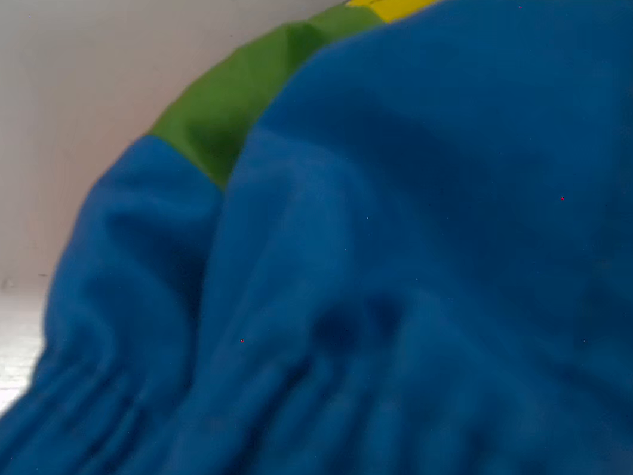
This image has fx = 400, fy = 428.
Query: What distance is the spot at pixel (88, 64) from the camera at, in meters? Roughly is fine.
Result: 0.10 m
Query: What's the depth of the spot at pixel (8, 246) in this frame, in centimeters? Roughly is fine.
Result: 10 cm
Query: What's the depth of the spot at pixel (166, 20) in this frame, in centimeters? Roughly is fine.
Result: 11 cm
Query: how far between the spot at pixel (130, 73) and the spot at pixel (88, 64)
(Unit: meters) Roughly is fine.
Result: 0.01 m
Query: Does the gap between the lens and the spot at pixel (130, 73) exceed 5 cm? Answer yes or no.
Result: yes
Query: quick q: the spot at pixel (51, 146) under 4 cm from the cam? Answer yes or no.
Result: no
